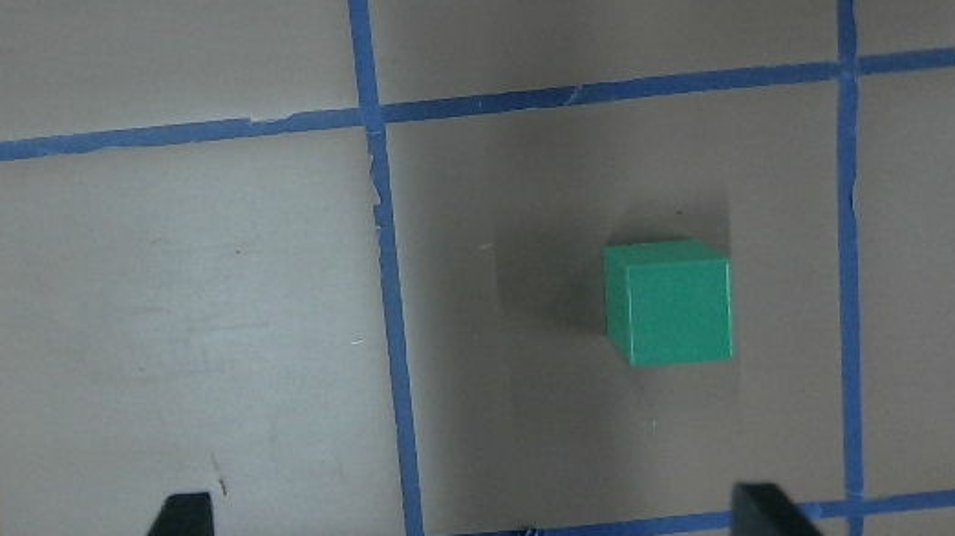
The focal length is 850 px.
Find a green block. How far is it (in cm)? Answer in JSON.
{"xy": [670, 295], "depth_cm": 39.6}
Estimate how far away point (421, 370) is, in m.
0.454
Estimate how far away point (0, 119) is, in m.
0.437
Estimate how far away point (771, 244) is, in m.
0.442
